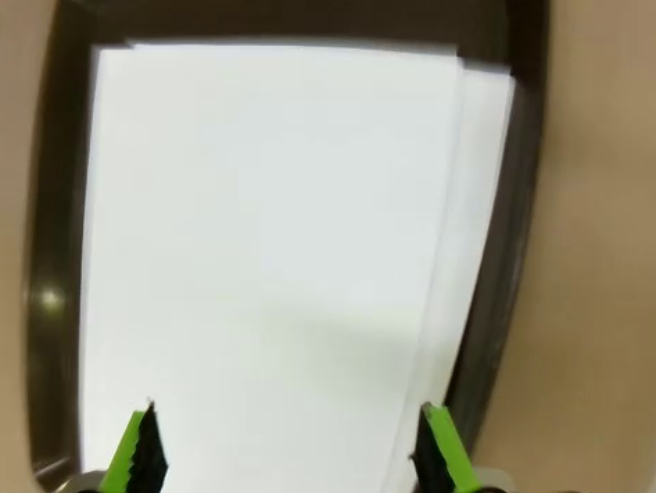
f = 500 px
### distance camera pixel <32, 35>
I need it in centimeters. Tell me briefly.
Looking through the camera, pixel <32, 35> is about 31.0 centimetres away.

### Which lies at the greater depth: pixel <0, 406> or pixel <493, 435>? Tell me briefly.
In this photo, of pixel <0, 406> and pixel <493, 435>, the more distant one is pixel <0, 406>.

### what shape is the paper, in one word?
rectangular

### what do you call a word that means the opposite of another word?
an antonym

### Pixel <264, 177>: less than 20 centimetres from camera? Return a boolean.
False

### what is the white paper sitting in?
the white paper is sitting in a dark tray.

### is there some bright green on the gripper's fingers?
yes, both gripper fingers have bright green on them.

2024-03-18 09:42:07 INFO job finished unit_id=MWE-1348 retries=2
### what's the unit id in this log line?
MWE-1348

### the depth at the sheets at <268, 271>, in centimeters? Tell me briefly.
The depth of the sheets at <268, 271> is 25.3 centimetres.

